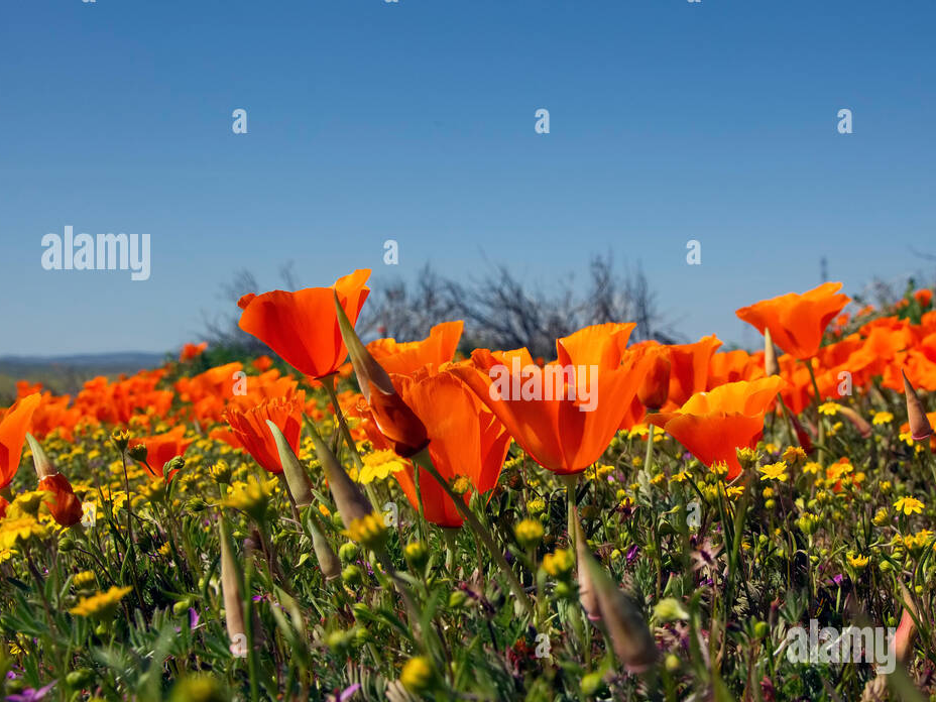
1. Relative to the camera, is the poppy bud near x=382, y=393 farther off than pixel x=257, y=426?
No
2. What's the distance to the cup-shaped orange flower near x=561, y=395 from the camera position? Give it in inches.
10.5 in
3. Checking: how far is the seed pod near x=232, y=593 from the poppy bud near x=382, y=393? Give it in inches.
2.5 in
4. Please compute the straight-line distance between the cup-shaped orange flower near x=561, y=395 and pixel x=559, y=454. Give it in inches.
0.7 in
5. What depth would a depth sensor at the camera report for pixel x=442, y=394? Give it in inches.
11.1 in
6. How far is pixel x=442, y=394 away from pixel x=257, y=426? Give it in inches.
3.7 in
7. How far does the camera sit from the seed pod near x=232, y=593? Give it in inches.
10.3 in
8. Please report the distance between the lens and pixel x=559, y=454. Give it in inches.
10.8 in
